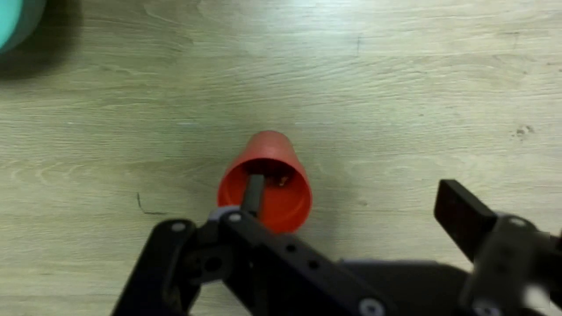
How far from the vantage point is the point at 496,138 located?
1.134 ft

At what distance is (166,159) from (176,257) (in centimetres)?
27.1

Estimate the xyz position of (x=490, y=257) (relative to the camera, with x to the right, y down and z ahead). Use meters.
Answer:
(0.057, 0.027, 0.089)

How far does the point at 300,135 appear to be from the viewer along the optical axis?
0.341m

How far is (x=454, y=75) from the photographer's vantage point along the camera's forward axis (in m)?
0.322

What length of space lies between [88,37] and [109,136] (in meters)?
0.096

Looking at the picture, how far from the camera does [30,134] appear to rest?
1.097ft

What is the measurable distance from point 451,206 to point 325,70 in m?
0.207

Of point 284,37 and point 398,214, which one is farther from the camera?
point 398,214

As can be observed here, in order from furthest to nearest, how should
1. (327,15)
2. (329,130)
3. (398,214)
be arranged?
(398,214) > (329,130) > (327,15)

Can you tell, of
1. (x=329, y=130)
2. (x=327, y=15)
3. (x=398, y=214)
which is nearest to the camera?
(x=327, y=15)

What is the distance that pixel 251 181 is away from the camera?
0.483ft

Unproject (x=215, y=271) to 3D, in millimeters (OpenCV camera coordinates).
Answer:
(-24, 41, 116)

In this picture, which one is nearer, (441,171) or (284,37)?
(284,37)

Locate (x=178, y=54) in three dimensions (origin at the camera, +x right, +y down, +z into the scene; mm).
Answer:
(-101, -101, 311)

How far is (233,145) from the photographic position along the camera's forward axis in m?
0.343

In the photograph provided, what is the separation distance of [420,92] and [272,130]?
156 millimetres

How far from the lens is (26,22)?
243mm

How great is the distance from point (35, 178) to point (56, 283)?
5.53 inches

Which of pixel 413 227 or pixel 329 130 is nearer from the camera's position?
pixel 329 130

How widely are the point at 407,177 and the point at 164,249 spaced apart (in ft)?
1.031

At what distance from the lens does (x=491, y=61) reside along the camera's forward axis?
12.53 inches

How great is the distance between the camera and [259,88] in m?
0.323
